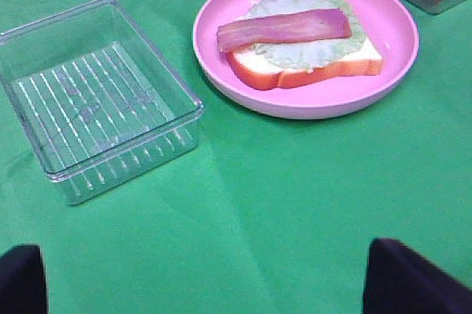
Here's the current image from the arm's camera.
The open-faced sandwich @ [297, 38] — how far ahead of the fingertips along the approach axis (centimetres)? Just the number. 40.3
Sideways distance, fingertips to the open-faced sandwich @ [297, 38] (centimetres)? Just the number. Use signs: + is right. 9.6
